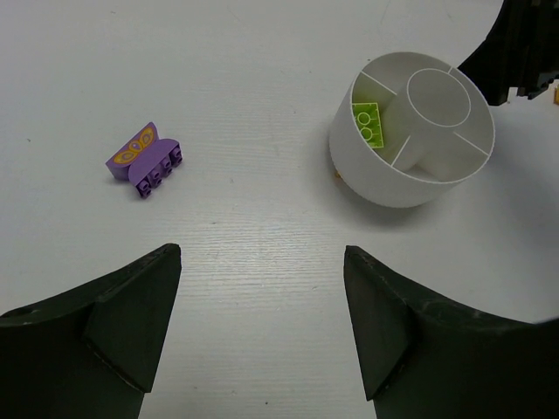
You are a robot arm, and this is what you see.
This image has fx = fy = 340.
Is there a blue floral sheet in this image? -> no
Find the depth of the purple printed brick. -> The purple printed brick sits 13.3 inches from the camera.
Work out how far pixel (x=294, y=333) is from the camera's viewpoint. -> Pixel (x=294, y=333) has a depth from the camera of 13.2 inches.
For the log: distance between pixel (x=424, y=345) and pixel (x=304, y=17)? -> The real-world distance between pixel (x=424, y=345) and pixel (x=304, y=17) is approximately 19.7 inches.
